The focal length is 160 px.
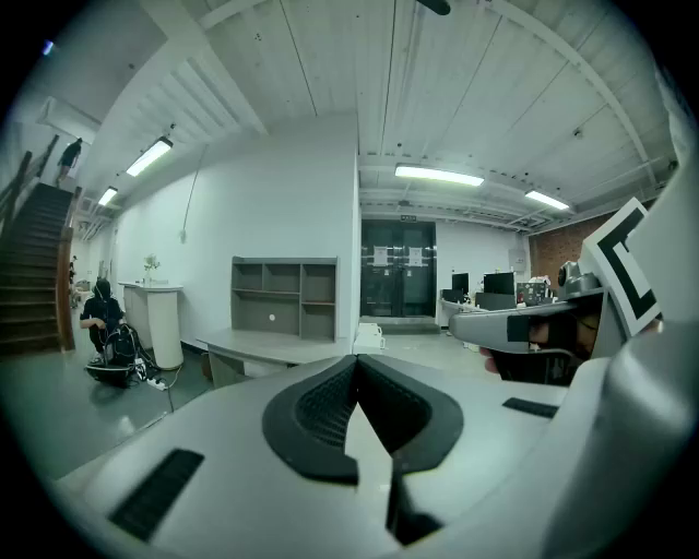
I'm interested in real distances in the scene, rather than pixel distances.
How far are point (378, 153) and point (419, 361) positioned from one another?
2.943m

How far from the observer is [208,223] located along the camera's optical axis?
1.291m

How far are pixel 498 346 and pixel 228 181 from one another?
2.062 metres

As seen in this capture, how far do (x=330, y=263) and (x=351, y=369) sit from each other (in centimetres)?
104.7

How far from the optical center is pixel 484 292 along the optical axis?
2.149m

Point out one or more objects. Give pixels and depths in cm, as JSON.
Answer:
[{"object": "desk", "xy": [268, 351], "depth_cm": 88.2}]

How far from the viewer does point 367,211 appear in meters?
3.311

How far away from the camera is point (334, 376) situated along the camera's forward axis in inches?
3.16

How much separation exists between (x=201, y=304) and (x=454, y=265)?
15.044ft

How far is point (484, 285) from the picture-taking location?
2165mm

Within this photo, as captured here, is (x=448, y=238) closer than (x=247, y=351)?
No

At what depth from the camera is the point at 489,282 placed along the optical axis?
2.041 metres

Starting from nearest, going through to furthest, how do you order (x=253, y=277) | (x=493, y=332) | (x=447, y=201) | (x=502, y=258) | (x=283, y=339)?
(x=493, y=332), (x=283, y=339), (x=253, y=277), (x=447, y=201), (x=502, y=258)

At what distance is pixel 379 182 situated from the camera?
2565 mm

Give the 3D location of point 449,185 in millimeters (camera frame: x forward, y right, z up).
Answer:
(2420, 1683, 1605)

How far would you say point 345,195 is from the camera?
4.061 feet

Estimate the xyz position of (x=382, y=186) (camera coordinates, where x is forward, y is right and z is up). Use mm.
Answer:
(2620, 518, 1573)
